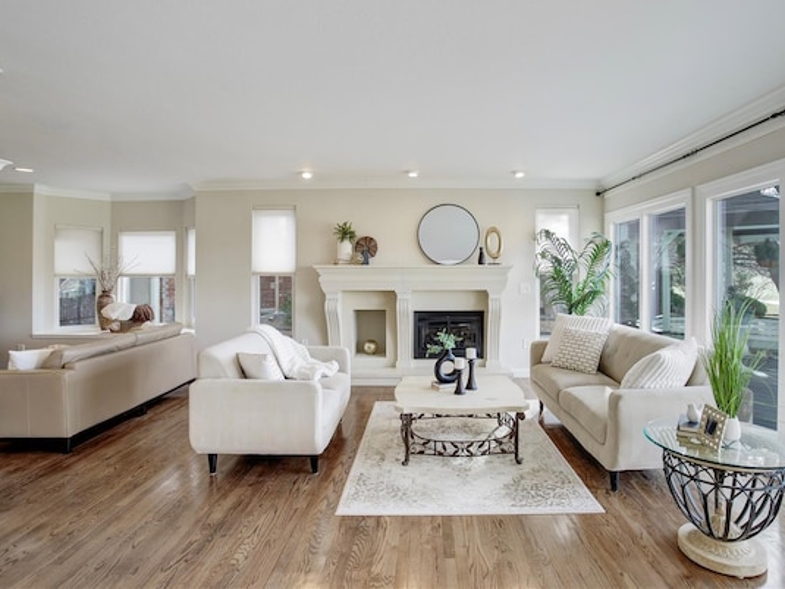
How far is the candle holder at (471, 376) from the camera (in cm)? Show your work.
Edges: (471, 358), (471, 391)
Physical size ≈ 25.8 cm
Size in pixels = 391 − 358 = 33 px
Focal length ≈ 440 px
Distance from the camera = focal length × physical size / size in pixels = 440 × 25.8 / 33 = 344.0 cm
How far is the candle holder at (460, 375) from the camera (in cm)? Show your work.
Edges: (460, 357), (460, 395)
Physical size ≈ 29.0 cm
Size in pixels = 395 − 357 = 38 px
Distance from the camera = focal length × physical size / size in pixels = 440 × 29.0 / 38 = 335.8 cm
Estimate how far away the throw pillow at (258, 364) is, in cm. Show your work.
Edges: (237, 353), (283, 379)
Physical size ≈ 36.9 cm
Size in pixels = √((283 − 237)² + (379 − 353)²) = 53 px
Distance from the camera = focal length × physical size / size in pixels = 440 × 36.9 / 53 = 306.3 cm
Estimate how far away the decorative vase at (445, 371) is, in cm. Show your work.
Edges: (444, 349), (445, 384)
Physical size ≈ 28.1 cm
Size in pixels = √((445 − 444)² + (384 − 349)²) = 35 px
Distance from the camera = focal length × physical size / size in pixels = 440 × 28.1 / 35 = 353.3 cm
